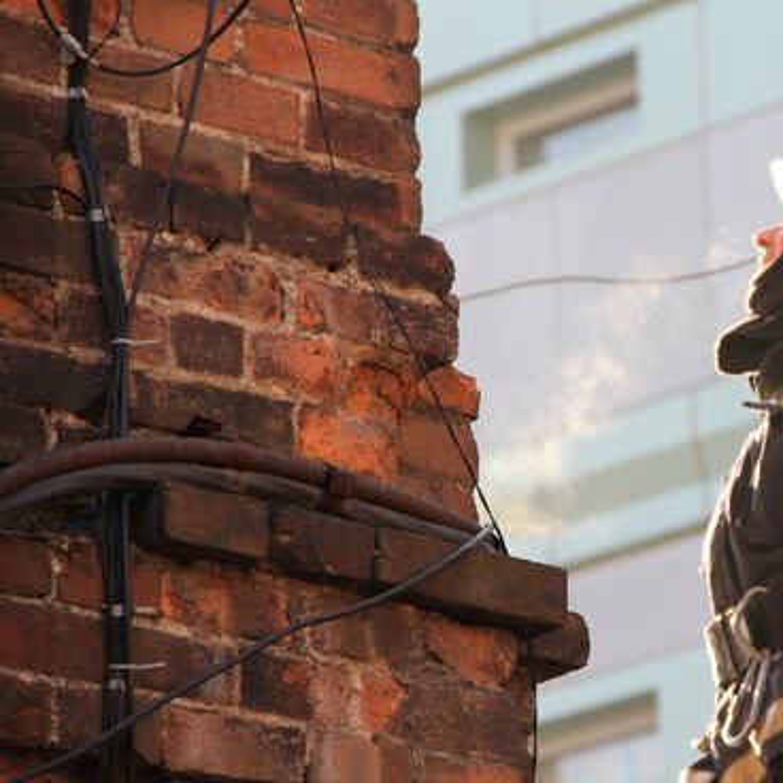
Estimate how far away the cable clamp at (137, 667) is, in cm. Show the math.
Endpoints: (107, 668), (166, 666)
Real size: about 8.3 cm
Size in pixels = sqrt((166 - 107)^2 + (668 - 666)^2) = 59 px
Focal length: about 6420 px
Depth = focal length * real size / size in pixels = 6420 * 8.3 / 59 = 903.2 cm
